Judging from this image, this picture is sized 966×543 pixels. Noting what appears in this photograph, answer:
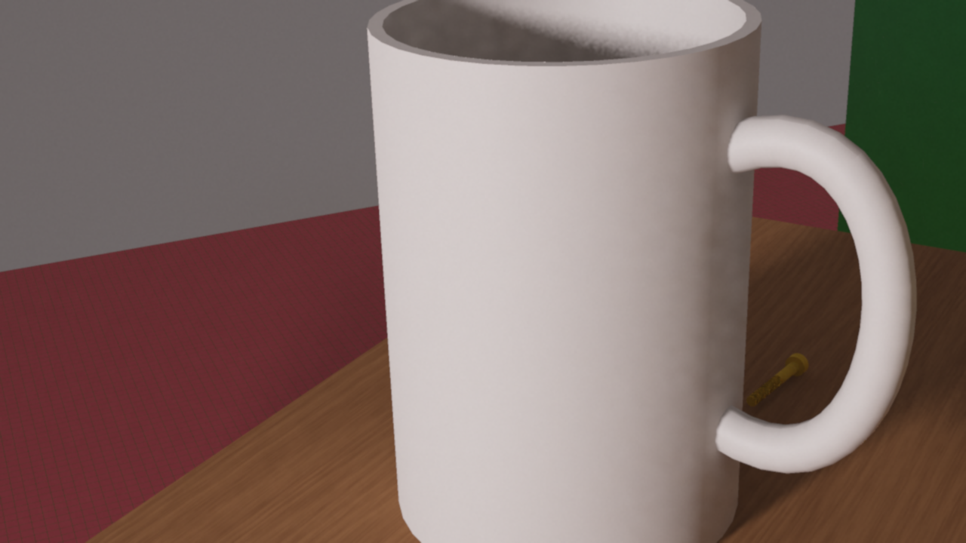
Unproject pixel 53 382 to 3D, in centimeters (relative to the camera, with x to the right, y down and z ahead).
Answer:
(-125.5, 32.6, 392.1)

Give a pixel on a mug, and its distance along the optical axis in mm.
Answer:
(598,267), 251 mm

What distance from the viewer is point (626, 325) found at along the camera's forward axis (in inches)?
10.12

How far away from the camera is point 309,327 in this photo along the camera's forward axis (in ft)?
13.81

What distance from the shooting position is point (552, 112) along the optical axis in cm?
23.9

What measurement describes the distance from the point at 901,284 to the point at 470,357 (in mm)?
83

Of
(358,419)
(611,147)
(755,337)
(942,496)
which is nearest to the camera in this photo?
(611,147)

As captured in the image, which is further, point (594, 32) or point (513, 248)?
point (594, 32)

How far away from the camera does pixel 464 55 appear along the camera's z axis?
1.004 ft

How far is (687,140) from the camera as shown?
9.75 inches

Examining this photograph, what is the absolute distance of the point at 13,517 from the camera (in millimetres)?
3270

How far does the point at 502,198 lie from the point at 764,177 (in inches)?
206.52

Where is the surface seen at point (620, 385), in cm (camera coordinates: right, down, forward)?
(2.7, 2.2, 26.2)

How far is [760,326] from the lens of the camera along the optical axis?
392mm

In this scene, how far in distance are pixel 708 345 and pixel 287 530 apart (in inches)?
4.14

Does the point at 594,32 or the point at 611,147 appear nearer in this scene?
the point at 611,147

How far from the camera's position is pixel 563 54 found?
0.31 metres

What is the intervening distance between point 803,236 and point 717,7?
185 mm
